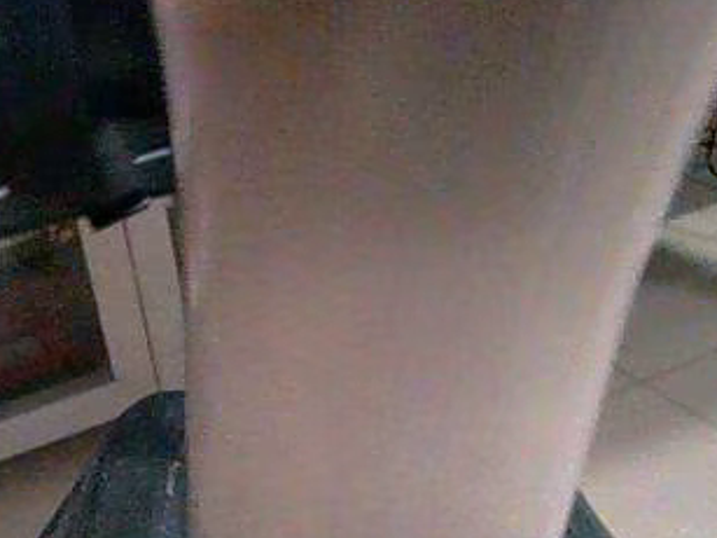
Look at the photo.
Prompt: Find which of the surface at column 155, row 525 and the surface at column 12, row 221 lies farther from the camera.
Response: For the surface at column 155, row 525 versus the surface at column 12, row 221, the deeper object is the surface at column 12, row 221.

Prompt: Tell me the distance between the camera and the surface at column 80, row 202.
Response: In camera coordinates, the surface at column 80, row 202 has a depth of 37.5 cm.

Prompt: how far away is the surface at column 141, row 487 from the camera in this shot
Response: Along the camera's viewing axis, the surface at column 141, row 487 is 6.7 cm out.

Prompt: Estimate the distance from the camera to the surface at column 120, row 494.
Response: From where the picture was taken, the surface at column 120, row 494 is about 6.6 cm away.

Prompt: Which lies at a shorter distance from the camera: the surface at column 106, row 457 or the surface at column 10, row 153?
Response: Comparing the surface at column 106, row 457 and the surface at column 10, row 153, the smaller distance from the camera belongs to the surface at column 106, row 457.

